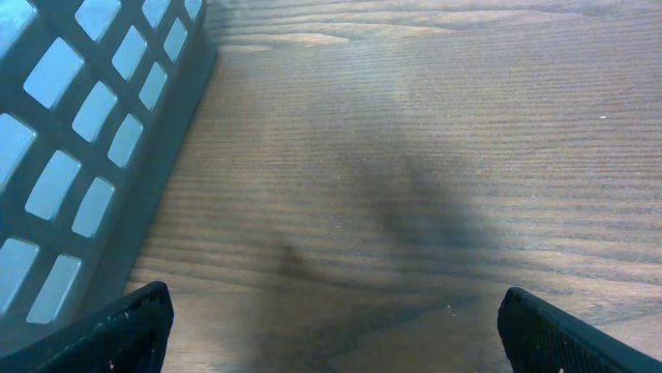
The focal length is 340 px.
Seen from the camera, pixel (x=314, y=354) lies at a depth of 15.6 centimetres.
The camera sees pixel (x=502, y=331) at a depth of 9.4 centimetres.
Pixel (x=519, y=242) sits 16.4 centimetres from the camera.
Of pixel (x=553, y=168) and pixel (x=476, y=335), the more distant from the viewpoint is pixel (x=553, y=168).
